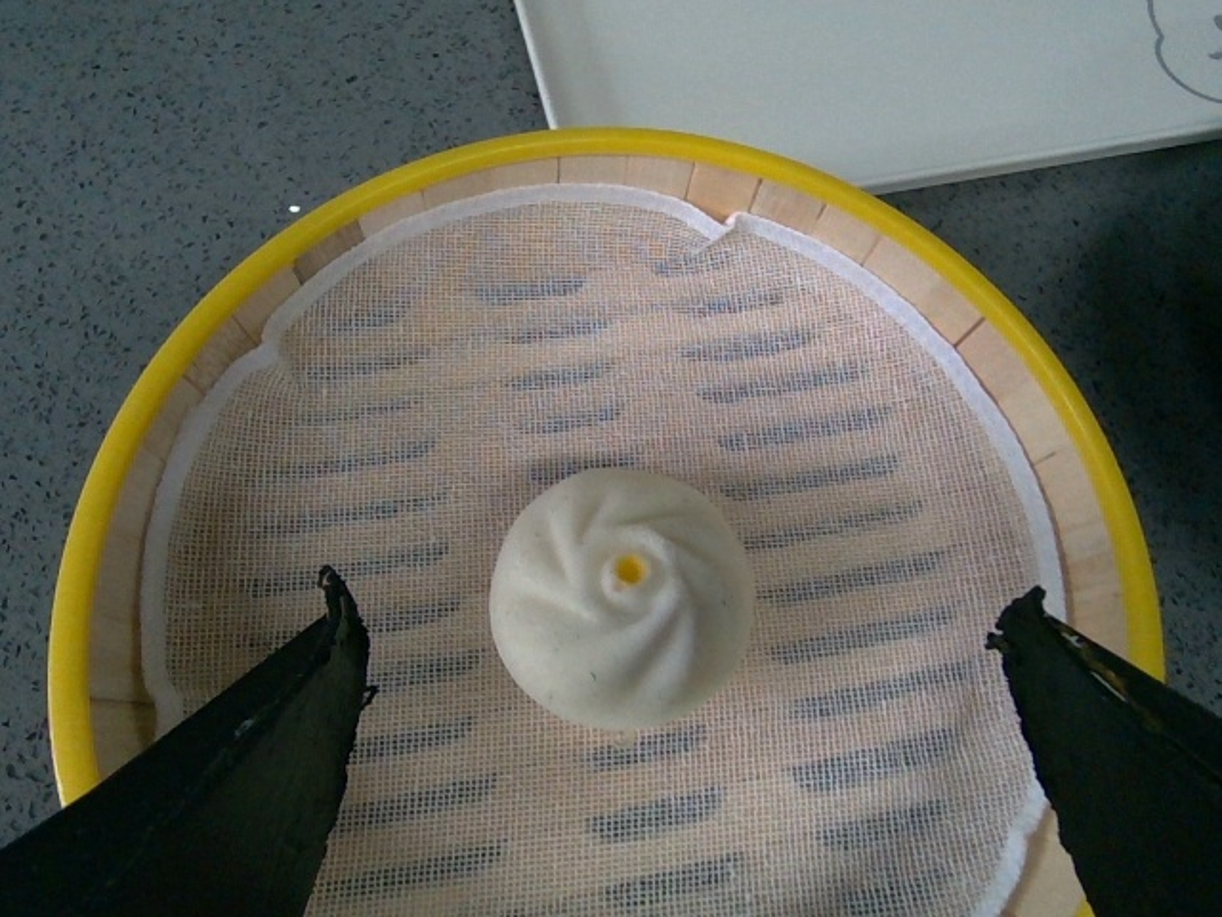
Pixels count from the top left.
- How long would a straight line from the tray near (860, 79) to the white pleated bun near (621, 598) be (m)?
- Just about 0.239 meters.
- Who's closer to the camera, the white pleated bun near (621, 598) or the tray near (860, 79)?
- The white pleated bun, it seems.
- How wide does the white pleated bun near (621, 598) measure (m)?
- Around 0.054 meters, I'd say.
